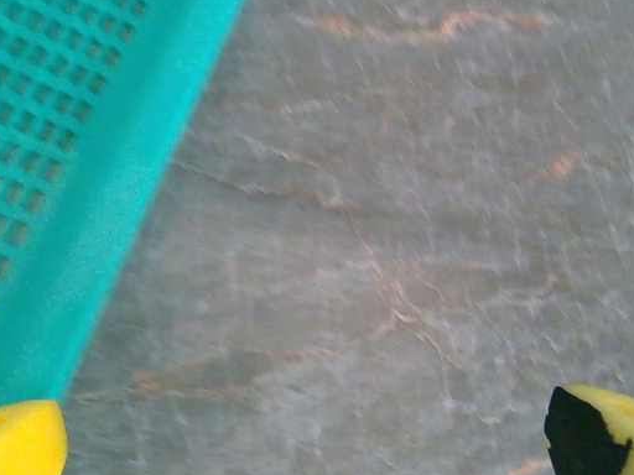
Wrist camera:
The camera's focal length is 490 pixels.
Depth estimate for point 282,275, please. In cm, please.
It's about 23.4 cm away.
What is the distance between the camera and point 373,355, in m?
It's about 0.243 m away.
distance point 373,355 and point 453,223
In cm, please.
Around 8.8 cm.
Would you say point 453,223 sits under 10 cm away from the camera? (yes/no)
no
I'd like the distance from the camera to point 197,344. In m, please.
It's about 0.215 m away.
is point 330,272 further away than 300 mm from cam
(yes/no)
no
